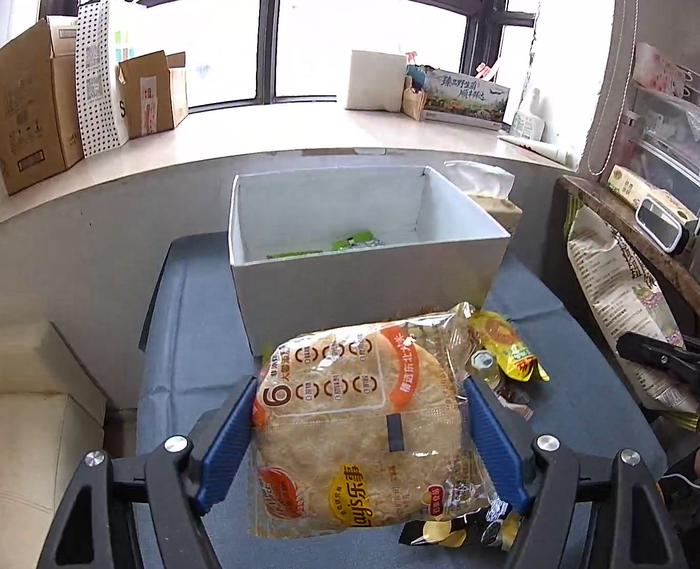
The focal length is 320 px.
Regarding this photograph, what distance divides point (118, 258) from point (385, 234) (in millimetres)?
486

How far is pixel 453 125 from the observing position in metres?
0.76

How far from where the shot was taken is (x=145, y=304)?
0.54 meters

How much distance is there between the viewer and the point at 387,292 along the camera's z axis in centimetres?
31.1

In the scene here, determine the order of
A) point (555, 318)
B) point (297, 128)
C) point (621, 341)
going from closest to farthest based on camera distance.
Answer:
point (621, 341), point (555, 318), point (297, 128)

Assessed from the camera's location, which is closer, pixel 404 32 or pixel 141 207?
pixel 141 207

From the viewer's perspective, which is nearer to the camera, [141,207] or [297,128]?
[141,207]

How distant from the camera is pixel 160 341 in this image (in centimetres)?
32.0

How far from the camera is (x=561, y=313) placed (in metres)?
0.40

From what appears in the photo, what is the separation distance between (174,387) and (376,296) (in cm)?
23.0

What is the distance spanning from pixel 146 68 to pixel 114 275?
19.03 inches

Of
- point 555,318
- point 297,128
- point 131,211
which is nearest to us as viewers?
point 555,318

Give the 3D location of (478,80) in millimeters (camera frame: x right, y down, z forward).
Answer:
(360, -591, 711)

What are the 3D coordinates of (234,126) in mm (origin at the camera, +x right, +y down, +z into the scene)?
(-255, -349, 597)

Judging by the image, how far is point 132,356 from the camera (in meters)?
0.61

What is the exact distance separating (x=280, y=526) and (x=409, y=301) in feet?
0.88

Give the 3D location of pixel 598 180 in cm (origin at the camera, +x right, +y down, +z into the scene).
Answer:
(67.1, -29.5, 62.4)

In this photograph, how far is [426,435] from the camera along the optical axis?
3.67 inches

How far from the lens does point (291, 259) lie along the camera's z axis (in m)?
0.25

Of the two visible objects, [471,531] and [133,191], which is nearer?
[471,531]

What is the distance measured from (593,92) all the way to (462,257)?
697 millimetres

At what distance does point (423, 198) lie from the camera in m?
0.48

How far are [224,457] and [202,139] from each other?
613mm
